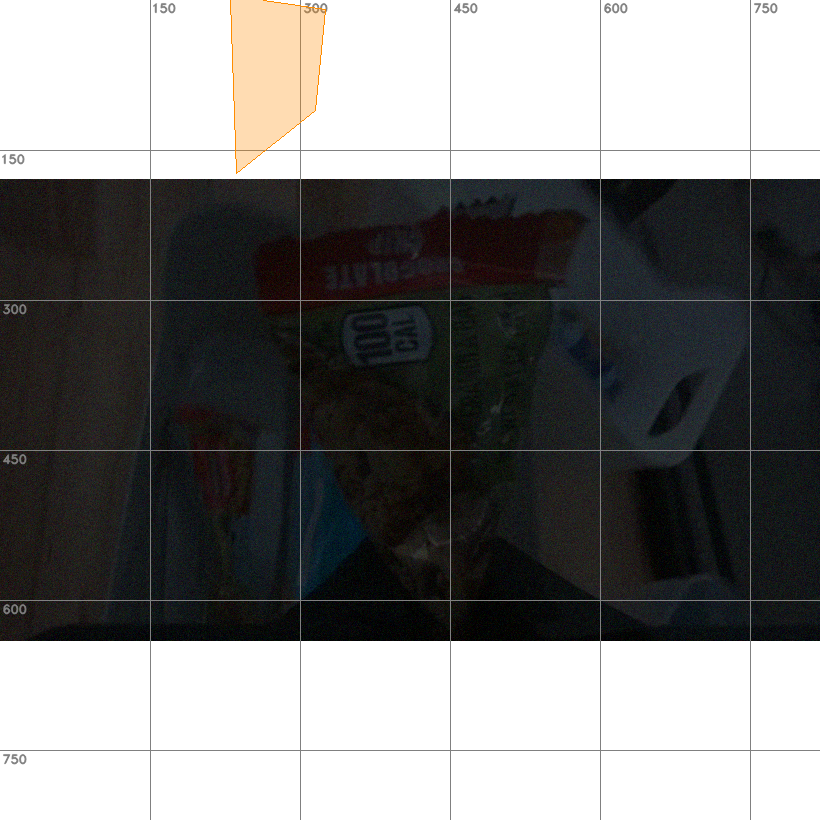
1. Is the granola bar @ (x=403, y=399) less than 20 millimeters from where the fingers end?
no
